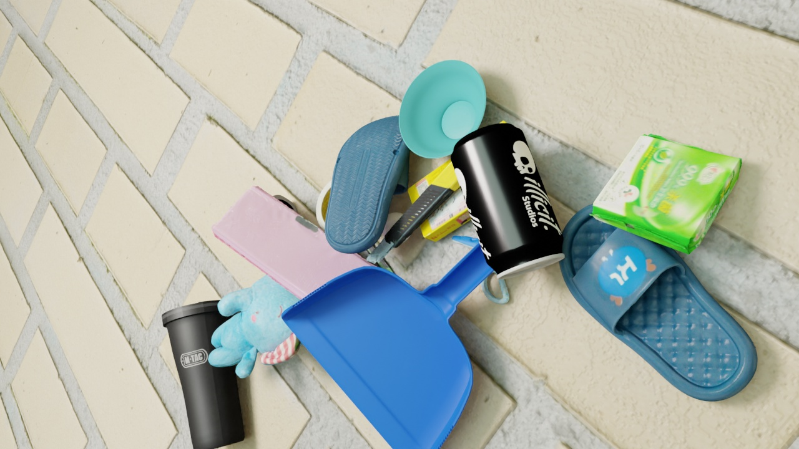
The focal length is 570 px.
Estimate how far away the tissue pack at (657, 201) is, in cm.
53.3
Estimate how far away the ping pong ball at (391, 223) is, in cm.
72.7
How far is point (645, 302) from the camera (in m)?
0.507
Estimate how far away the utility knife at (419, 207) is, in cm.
68.3
